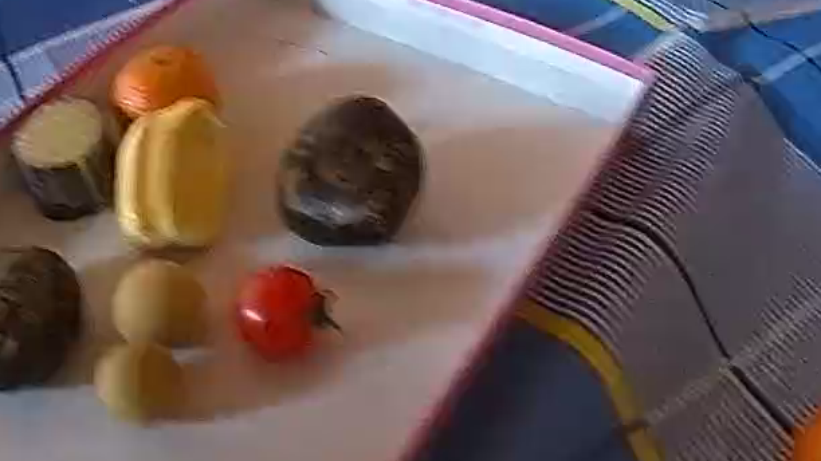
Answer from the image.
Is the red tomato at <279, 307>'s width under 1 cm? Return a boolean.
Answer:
false
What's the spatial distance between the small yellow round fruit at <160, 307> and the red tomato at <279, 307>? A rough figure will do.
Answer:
4 cm
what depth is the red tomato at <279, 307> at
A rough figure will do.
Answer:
22 cm
